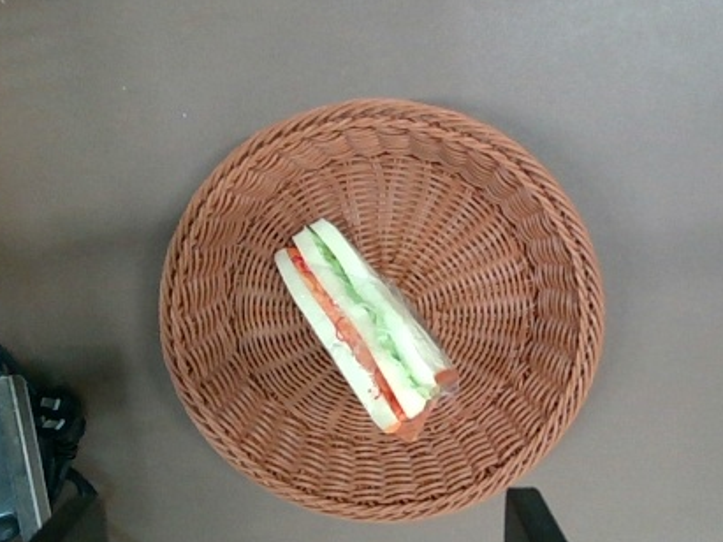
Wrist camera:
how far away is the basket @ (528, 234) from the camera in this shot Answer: 46.7 centimeters
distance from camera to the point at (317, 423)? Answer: 51.8 centimeters
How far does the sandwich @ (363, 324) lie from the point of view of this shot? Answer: 41.7 centimeters
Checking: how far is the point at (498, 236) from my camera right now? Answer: 47.5 centimeters
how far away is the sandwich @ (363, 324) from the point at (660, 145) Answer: 24.5 centimeters
